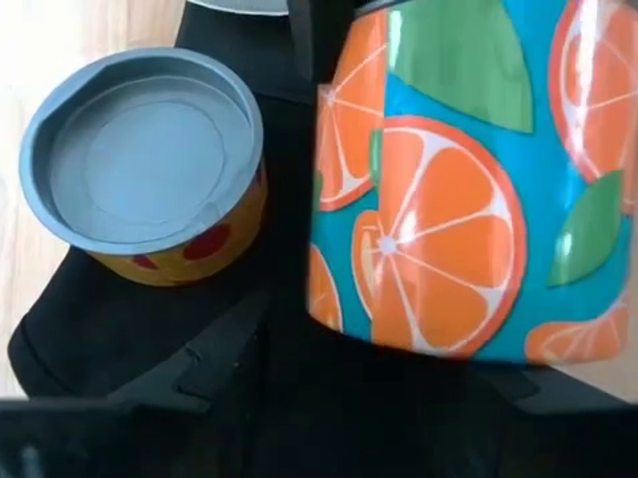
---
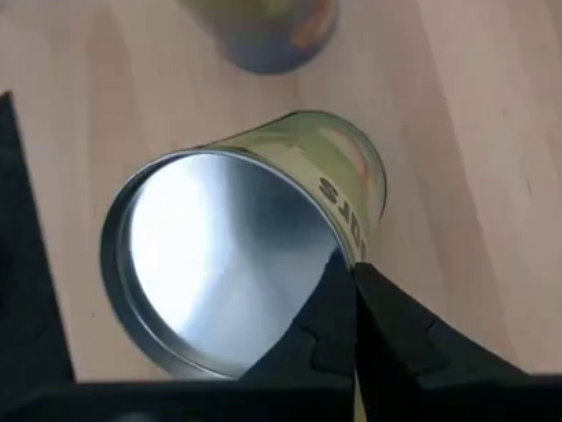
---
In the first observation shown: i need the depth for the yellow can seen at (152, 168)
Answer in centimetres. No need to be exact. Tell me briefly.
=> Estimated at 12 centimetres.
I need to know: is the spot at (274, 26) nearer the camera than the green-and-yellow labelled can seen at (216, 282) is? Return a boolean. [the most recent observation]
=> False
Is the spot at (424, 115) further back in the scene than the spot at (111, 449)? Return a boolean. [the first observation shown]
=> True
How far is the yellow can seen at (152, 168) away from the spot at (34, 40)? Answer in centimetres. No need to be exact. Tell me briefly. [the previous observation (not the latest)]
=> About 13 centimetres.
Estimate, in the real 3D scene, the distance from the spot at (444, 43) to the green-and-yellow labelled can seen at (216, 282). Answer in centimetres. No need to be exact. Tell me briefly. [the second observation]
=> Just about 20 centimetres.
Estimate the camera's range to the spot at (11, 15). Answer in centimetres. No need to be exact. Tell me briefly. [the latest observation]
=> 26 centimetres.
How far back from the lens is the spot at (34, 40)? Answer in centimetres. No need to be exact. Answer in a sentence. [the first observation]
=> It's roughly 19 centimetres from the lens.
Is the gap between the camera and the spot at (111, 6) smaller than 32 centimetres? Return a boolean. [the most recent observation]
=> True
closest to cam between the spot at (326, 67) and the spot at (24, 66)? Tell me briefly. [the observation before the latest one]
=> The spot at (326, 67), it seems.
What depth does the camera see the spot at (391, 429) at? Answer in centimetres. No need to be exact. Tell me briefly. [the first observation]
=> Around 11 centimetres.
